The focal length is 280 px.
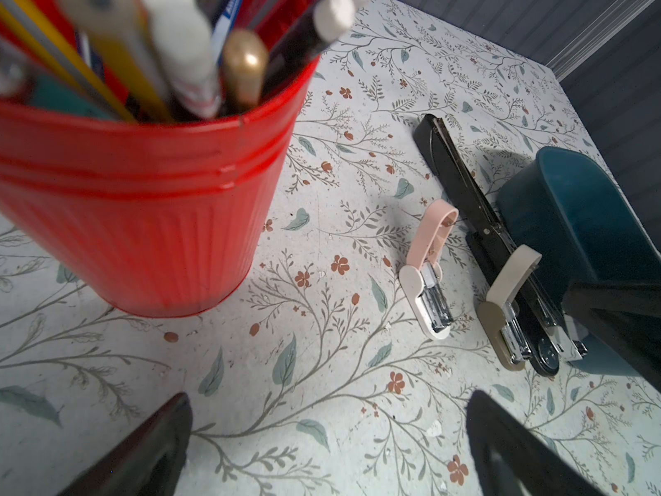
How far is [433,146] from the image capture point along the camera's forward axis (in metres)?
0.322

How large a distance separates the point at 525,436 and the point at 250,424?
149 mm

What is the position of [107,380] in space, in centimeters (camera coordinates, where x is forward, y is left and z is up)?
(15.0, 12.1, -6.7)

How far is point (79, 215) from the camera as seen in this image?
0.063 metres

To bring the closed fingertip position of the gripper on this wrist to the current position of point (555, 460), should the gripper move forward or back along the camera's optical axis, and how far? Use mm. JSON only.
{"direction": "back", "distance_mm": 28}

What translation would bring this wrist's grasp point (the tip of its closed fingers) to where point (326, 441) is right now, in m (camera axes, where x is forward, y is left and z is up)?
(0.088, 0.002, -0.067)

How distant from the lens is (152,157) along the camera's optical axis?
0.171ft

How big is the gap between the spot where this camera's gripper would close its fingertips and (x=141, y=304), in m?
0.105

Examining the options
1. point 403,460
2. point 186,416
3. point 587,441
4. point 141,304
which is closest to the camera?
point 186,416

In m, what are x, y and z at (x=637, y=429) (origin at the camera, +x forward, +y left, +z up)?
(0.309, -0.338, -0.187)

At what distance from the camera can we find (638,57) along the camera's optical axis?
1.909ft

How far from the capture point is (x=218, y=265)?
119 millimetres

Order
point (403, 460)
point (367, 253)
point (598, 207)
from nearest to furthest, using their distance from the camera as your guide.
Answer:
1. point (403, 460)
2. point (367, 253)
3. point (598, 207)

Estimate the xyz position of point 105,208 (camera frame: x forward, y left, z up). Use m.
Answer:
(0.062, 0.051, 0.008)

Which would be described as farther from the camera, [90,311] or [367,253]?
[367,253]

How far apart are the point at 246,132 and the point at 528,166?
1.201ft

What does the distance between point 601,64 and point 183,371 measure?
960 mm

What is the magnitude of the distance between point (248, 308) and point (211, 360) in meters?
0.037

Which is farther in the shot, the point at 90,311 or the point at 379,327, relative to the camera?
the point at 379,327

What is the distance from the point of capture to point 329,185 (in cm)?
26.2

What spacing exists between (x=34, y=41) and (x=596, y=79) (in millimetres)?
946

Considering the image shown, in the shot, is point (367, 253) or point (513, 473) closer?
point (513, 473)

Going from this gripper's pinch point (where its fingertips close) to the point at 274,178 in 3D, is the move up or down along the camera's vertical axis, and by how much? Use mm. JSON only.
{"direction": "up", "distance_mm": 73}

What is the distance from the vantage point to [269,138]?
7.0 centimetres

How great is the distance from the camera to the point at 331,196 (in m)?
0.259

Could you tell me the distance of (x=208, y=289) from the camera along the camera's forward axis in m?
0.143

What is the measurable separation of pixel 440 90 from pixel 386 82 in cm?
10.2
